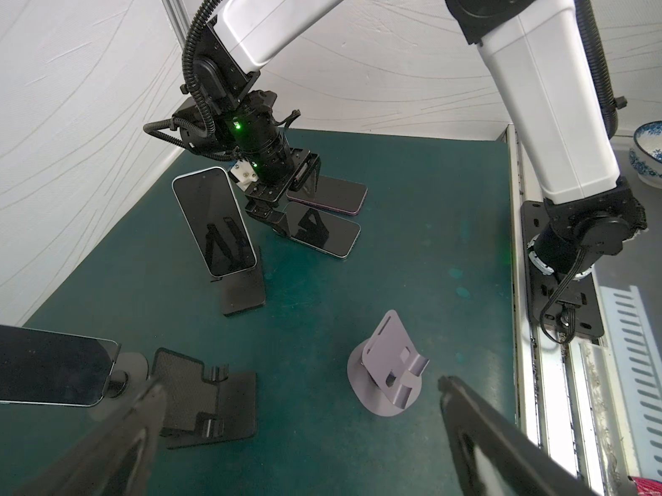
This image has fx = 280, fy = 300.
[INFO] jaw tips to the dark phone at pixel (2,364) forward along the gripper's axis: 0.151 m
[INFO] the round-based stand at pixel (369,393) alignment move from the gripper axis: right 0.084 m, then down 0.221 m
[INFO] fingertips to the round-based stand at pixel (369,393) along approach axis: 0.157 m
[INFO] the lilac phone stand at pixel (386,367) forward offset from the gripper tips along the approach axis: 0.130 m
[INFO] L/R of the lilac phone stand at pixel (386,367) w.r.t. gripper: right
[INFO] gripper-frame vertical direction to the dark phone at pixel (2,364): down
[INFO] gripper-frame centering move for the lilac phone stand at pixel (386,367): right 0.086 m, then down 0.146 m
